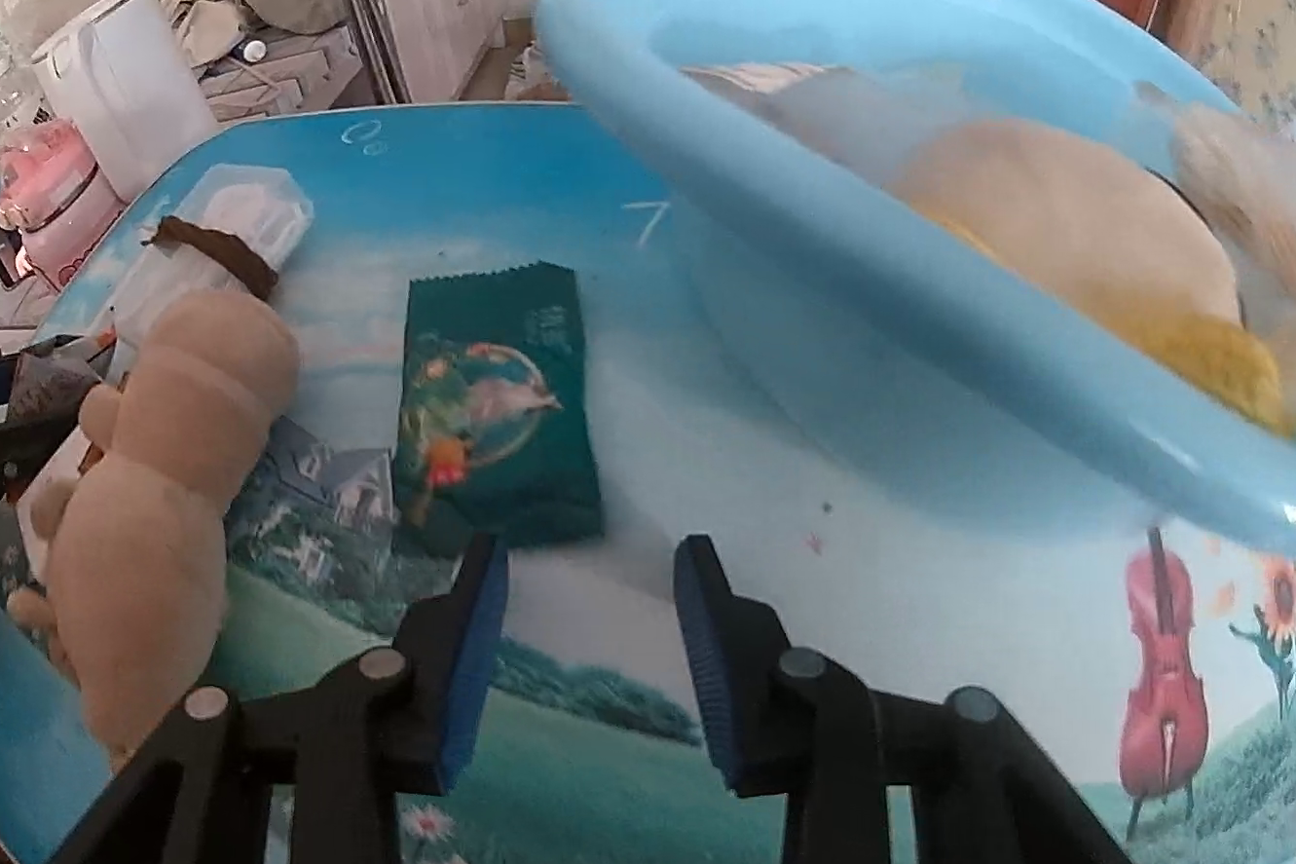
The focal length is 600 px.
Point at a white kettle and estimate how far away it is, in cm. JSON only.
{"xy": [147, 130], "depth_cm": 34.9}
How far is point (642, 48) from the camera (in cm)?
7.4
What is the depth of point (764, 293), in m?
0.100
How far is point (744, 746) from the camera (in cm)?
6.3
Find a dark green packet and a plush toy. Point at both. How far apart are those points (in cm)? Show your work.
Dark green packet: at (493, 425), depth ≈ 14.9 cm
Plush toy: at (130, 614), depth ≈ 8.5 cm
Gap across the image ≈ 7.4 cm
Depth gap = 14.9 - 8.5 = 6.4 cm
Straight-line distance = √(gap across the image² + depth gap²) = √(7.4² + 6.4²) = 9.8 cm
